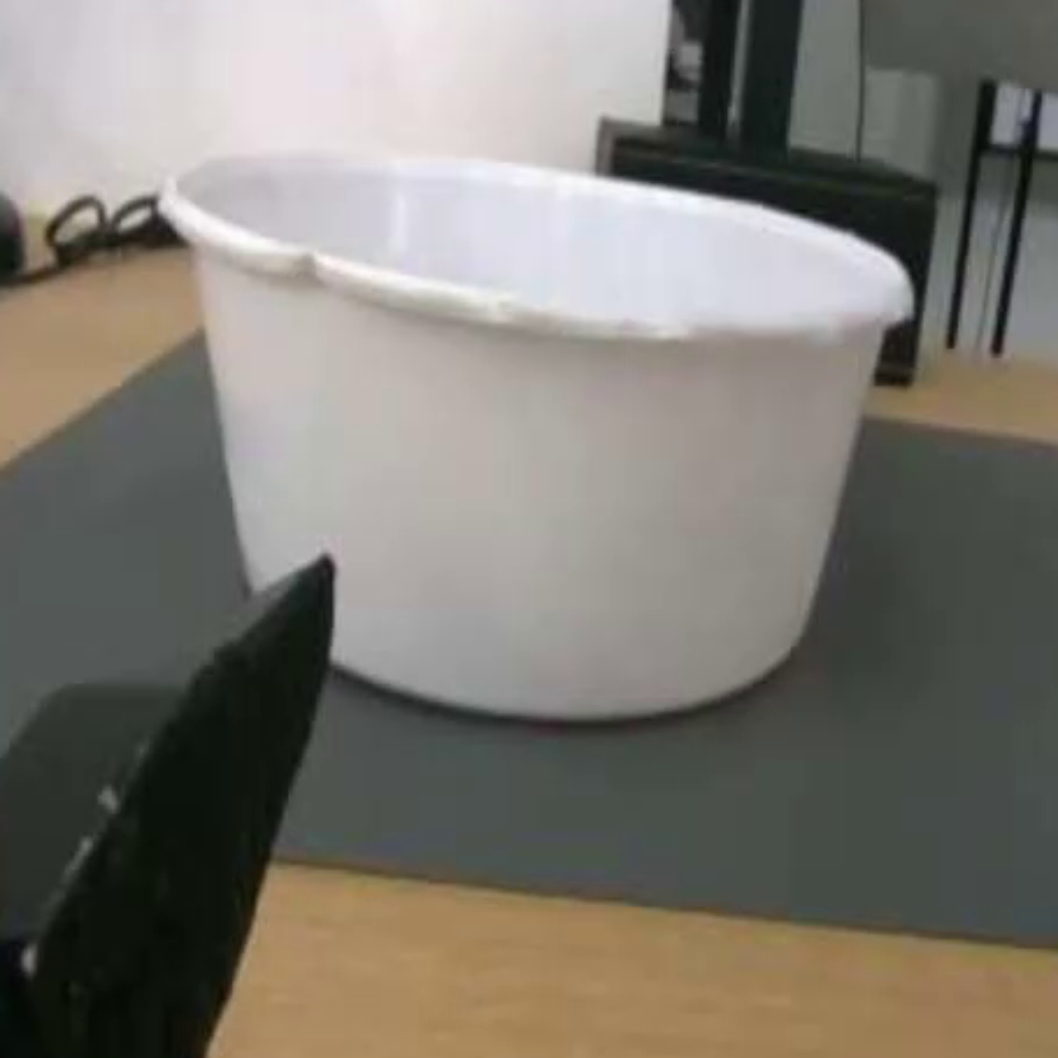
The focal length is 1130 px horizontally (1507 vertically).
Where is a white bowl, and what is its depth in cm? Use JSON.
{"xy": [559, 403], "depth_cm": 26.4}
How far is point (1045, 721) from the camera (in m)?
0.35
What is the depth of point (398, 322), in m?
0.26
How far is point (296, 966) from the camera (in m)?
0.23
